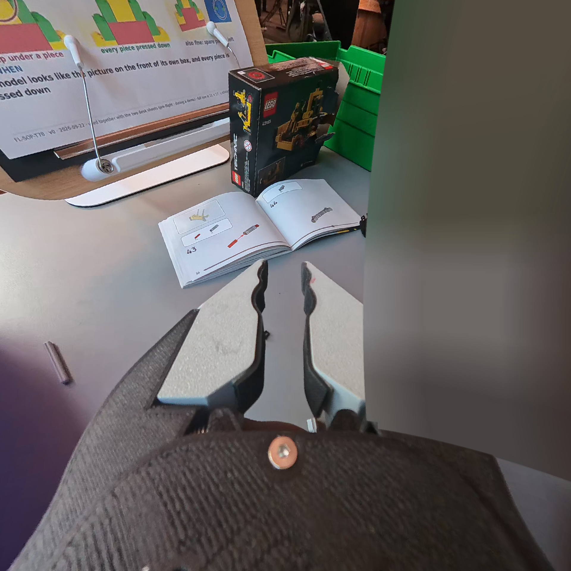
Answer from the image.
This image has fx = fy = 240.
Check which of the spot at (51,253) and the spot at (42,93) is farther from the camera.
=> The spot at (51,253).
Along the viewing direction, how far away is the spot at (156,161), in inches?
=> 9.3 inches.
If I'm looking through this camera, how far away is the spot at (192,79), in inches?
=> 10.2 inches.
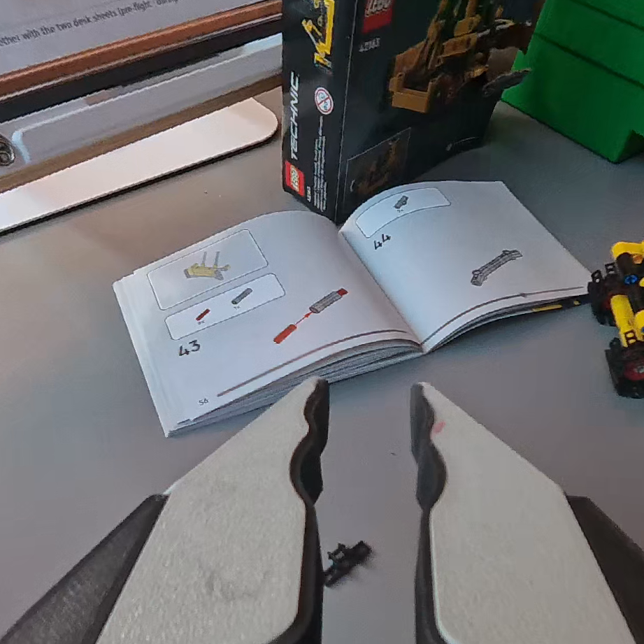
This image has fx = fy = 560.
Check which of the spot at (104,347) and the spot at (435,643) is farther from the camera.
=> The spot at (104,347).
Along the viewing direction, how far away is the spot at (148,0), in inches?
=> 11.5 inches.
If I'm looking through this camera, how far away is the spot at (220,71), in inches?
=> 11.6 inches.
